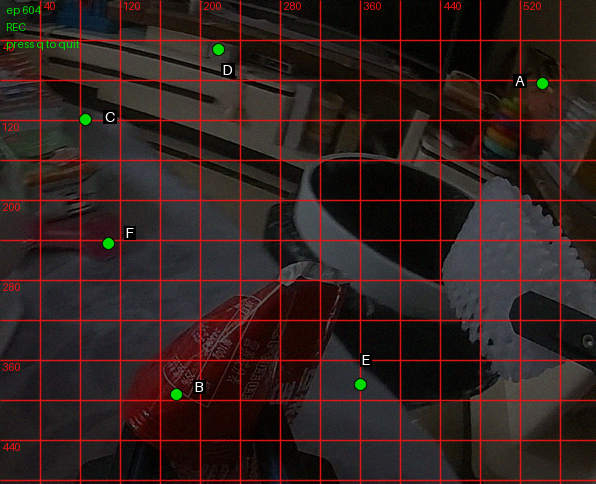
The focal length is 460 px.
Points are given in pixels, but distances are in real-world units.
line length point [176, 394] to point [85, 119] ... 32.6 cm
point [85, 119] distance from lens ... 34.7 cm
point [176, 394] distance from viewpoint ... 9.1 cm
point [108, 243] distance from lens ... 23.7 cm
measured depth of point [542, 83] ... 143.3 cm
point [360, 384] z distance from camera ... 20.7 cm
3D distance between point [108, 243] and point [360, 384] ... 15.1 cm
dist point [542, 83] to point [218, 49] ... 112.4 cm
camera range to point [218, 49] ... 132.0 cm
